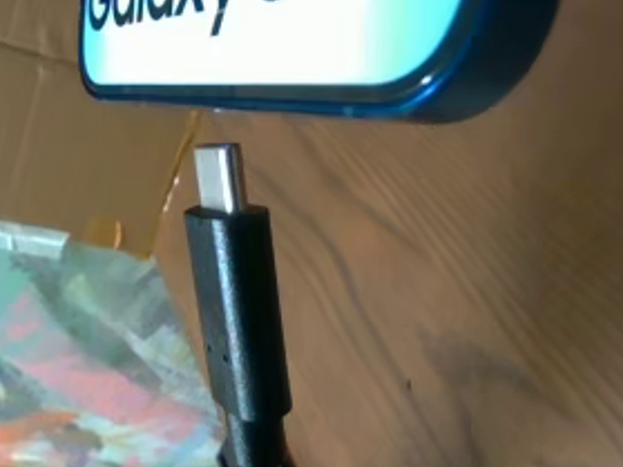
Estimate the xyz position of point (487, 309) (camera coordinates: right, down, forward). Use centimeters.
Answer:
(9.8, 4.3, 41.4)

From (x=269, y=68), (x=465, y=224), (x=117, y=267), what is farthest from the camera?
(x=117, y=267)

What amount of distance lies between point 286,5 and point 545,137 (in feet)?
1.192

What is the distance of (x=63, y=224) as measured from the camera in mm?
840

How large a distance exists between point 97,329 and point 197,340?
274 mm

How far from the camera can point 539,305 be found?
1.264 ft

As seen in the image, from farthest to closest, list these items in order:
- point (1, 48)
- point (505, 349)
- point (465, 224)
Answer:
point (1, 48)
point (465, 224)
point (505, 349)

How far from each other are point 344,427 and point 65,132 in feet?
1.555

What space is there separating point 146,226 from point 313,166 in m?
0.351

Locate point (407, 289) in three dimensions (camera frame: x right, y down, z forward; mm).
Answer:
(61, 37, 475)

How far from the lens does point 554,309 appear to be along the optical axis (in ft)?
1.237

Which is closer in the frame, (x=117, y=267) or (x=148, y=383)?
(x=117, y=267)

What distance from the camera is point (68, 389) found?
98.1cm

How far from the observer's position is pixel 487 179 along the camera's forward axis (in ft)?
1.426

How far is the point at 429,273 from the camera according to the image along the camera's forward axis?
0.459m

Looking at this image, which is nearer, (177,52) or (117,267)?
(177,52)

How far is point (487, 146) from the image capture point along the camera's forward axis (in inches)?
17.32

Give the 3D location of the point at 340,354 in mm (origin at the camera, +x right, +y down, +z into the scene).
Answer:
(20, 88, 524)

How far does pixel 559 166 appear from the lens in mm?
393

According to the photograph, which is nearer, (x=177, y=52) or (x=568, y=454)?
(x=177, y=52)

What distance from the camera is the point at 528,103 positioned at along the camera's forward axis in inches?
16.52

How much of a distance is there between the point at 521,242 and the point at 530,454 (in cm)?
11.2

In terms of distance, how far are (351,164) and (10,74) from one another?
40.0 centimetres
